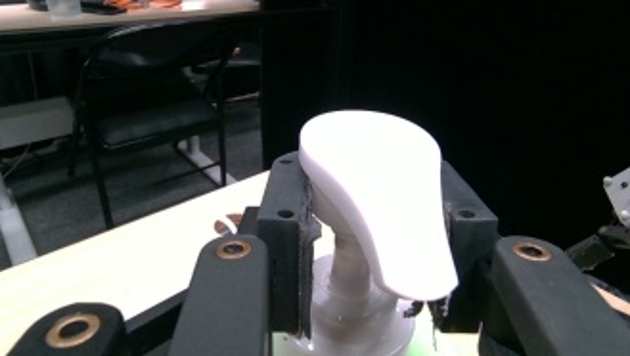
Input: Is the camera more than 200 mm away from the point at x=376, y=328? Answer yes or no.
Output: No
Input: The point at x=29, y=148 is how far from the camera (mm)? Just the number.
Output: 1784
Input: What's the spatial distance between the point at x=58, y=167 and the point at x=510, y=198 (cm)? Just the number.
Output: 180.5
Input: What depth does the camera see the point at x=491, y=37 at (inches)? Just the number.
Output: 44.5
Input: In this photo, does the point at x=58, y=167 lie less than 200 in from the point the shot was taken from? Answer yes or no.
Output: Yes
